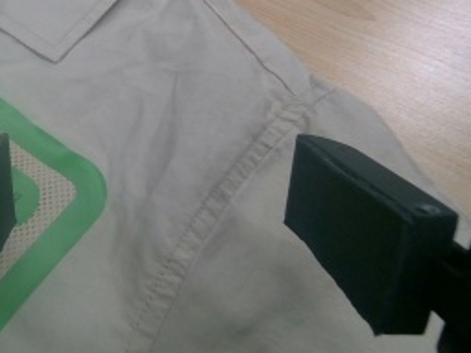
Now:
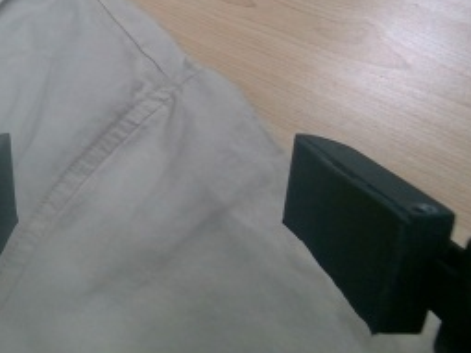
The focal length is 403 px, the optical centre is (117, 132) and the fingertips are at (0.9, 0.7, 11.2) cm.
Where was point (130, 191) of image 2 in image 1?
[272, 220]
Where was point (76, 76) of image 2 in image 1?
[207, 93]
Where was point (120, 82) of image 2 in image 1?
[254, 101]
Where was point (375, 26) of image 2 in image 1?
out of view
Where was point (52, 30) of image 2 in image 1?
[168, 41]
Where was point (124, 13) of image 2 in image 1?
[241, 25]
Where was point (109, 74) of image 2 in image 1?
[241, 92]
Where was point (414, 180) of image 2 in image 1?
out of view
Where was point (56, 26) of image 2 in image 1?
[172, 37]
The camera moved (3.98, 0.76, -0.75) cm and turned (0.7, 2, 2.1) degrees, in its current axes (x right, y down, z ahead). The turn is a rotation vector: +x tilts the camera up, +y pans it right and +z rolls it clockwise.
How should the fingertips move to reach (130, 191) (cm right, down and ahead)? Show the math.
In image 1: (272, 220)
Lens distortion: small
With the camera's turn undone = (272, 220) rotated by (-0.7, -2, -2.1) degrees = (260, 219)
Shift in x = 260 - 130 = 130 px
Pixels from centre = 260 - 117 = 143 px
Depth = (focal length × move right - pixels from centre × move ahead) / shift = (403 × 3.98 - 143 × (-0.75)) / 130 = (1603.94 - (-107.25)) / 130 = 1711.19 / 130 = 13.2 cm
Right of the camera = (x - centre x) × depth / focal length = (130 - 117) × 13.2 / 403 = 0.4 cm
Down from the camera = (y - centre y) × depth / focal length = (191 - 132) × 13.2 / 403 = 1.9 cm
From the fingertips = (right, down, depth) - fingertips = (0.4, 1.9, 13.2) - (0.9, 0.7, 11.2) = (-0.5, 1.2, 2.0) cm
Is that point where the fingertips would close? no
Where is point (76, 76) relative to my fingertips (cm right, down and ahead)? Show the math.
In image 1: (207, 93)
Lens distortion: small
With the camera's turn undone = (207, 93) rotated by (-0.7, -2, -2.1) degrees = (191, 95)
Shift in x = 191 - 76 = 115 px
Pixels from centre = 191 - 117 = 74 px
Depth = (focal length × move right - pixels from centre × move ahead) / shift = (403 × 3.98 - 74 × (-0.75)) / 115 = (1603.94 - (-55.5)) / 115 = 1659.44 / 115 = 14.4 cm
Right of the camera = (x - centre x) × depth / focal length = (76 - 117) × 14.4 / 403 = -1.5 cm
Down from the camera = (y - centre y) × depth / focal length = (76 - 132) × 14.4 / 403 = -2.0 cm
From the fingertips = (right, down, depth) - fingertips = (-1.5, -2.0, 14.4) - (0.9, 0.7, 11.2) = (-2.4, -2.7, 3.2) cm
Is that point where the fingertips would close? no
